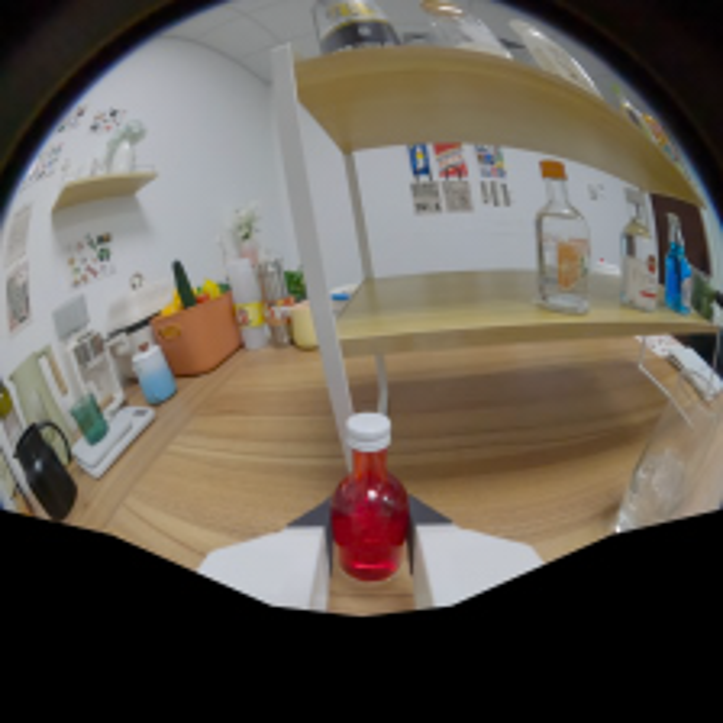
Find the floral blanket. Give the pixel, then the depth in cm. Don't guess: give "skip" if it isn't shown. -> skip
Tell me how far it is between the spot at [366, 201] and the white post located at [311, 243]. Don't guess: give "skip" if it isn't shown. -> The estimated distance from the white post located at [311, 243] to the spot at [366, 201] is 187.4cm.
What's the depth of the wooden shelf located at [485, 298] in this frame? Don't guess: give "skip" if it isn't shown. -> The z-distance from the camera to the wooden shelf located at [485, 298] is 18.2cm.
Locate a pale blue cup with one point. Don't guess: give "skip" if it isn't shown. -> [153, 376]
